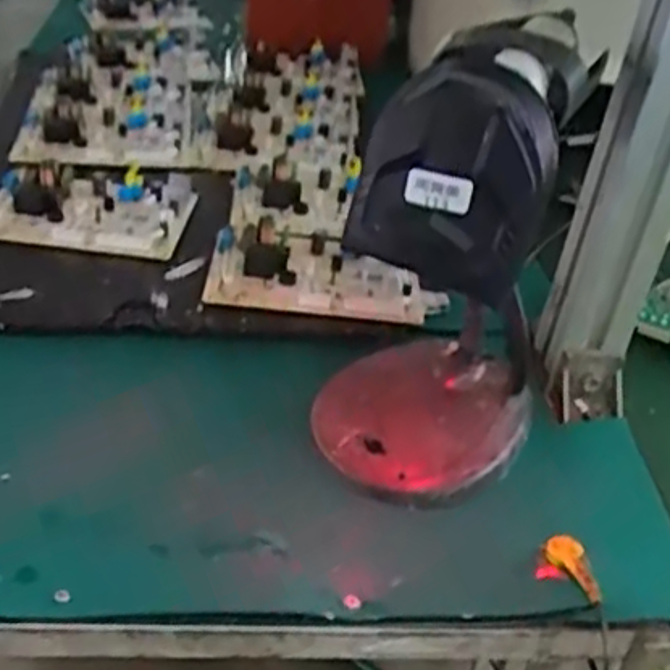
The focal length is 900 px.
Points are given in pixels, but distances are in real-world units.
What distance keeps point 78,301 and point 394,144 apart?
0.275m

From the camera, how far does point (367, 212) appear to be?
360mm

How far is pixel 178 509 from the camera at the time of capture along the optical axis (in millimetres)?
434

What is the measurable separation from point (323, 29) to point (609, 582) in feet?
2.354

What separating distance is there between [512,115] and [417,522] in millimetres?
202

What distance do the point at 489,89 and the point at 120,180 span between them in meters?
0.397

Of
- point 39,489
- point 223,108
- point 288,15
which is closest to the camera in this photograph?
point 39,489

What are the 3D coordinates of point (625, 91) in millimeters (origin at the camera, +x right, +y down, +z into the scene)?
(146, -123, 457)

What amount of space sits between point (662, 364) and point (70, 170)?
0.445 m

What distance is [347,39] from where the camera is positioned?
1.009 meters

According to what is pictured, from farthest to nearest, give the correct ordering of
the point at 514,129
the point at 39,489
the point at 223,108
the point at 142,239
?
the point at 223,108 > the point at 142,239 > the point at 39,489 > the point at 514,129

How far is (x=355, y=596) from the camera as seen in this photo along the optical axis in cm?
40.0

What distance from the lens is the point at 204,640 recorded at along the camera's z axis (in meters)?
0.383

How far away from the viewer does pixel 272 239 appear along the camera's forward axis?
61.4cm

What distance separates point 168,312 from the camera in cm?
54.8

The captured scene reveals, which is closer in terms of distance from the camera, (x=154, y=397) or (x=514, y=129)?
(x=514, y=129)

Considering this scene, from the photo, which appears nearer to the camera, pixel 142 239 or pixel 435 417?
pixel 435 417

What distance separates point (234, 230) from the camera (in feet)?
2.045

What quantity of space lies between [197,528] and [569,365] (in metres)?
0.233

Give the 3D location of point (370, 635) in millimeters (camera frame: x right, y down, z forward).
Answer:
(16, 133, 396)

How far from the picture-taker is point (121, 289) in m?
0.569

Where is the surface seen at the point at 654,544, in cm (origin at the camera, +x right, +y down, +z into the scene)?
(16.4, 10.8, 46.1)

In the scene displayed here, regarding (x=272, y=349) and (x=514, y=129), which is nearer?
(x=514, y=129)
